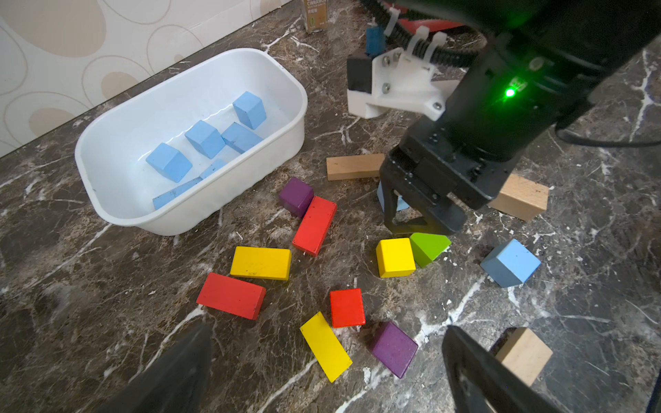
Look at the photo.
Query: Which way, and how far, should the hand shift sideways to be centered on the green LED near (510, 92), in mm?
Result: right by 94
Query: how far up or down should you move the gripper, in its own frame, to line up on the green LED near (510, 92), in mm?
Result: up by 83
